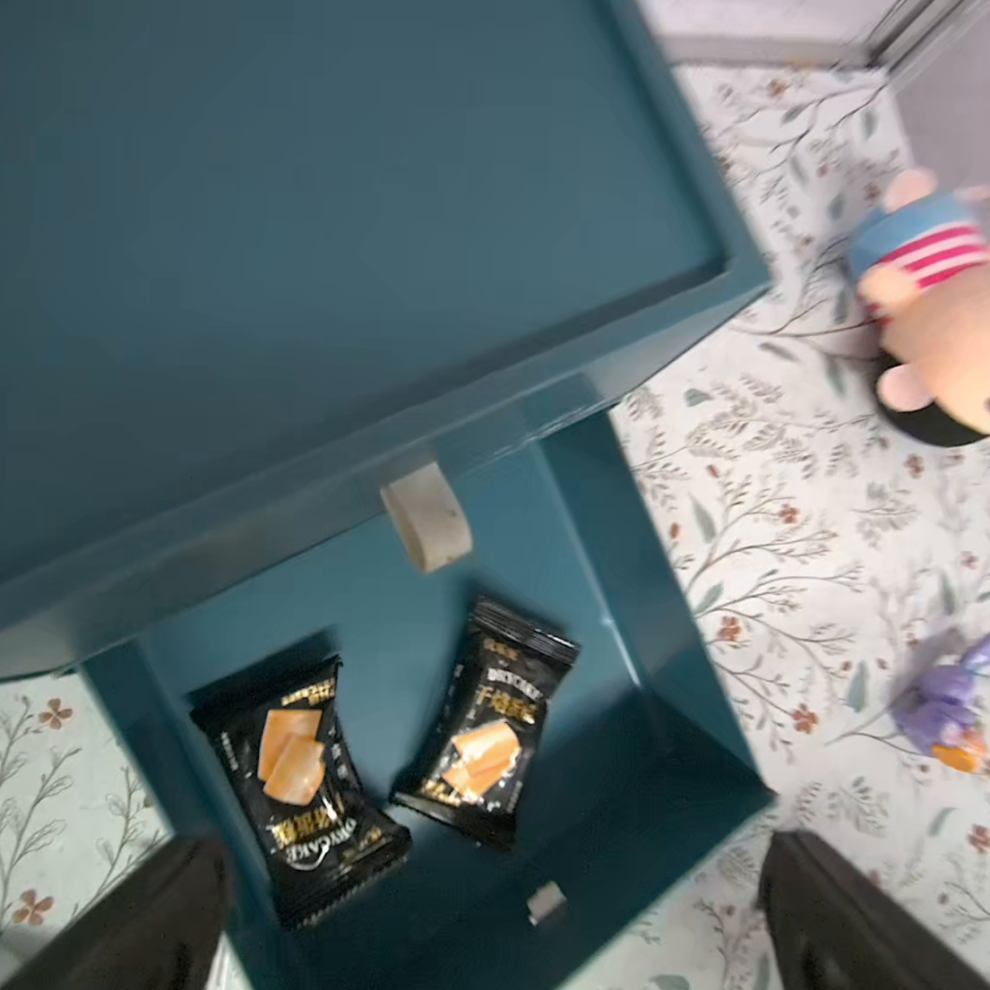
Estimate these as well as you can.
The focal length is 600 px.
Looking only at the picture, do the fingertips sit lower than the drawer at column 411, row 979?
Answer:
No.
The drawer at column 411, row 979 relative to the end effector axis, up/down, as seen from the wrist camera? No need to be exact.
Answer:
Moving 16 centimeters down aligns it.
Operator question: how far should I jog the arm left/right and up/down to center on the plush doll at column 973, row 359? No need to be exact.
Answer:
29 centimeters right and 0 centimeters up to line up with the plush doll at column 973, row 359.
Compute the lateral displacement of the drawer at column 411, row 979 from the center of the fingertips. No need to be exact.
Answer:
4 centimeters left, roughly.
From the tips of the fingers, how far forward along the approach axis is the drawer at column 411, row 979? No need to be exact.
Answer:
That'd be 7 centimeters.
